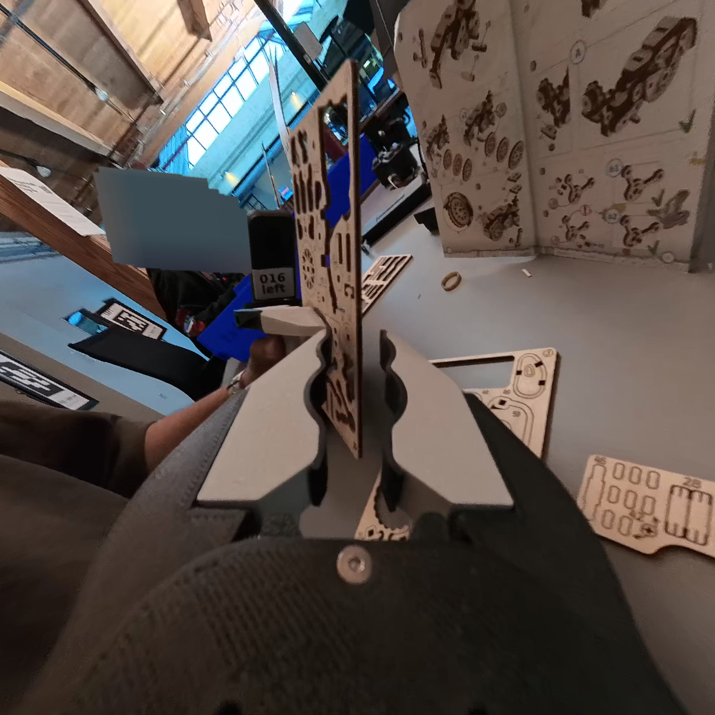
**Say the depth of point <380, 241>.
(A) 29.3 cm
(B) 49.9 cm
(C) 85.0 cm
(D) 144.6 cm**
B

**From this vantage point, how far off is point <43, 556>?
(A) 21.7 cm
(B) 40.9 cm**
A

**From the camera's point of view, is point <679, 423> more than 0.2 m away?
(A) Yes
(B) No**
B

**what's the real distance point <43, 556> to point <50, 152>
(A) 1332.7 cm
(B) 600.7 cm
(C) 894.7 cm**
B

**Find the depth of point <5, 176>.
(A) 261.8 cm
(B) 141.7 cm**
B

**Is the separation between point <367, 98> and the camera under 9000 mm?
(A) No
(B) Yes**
B

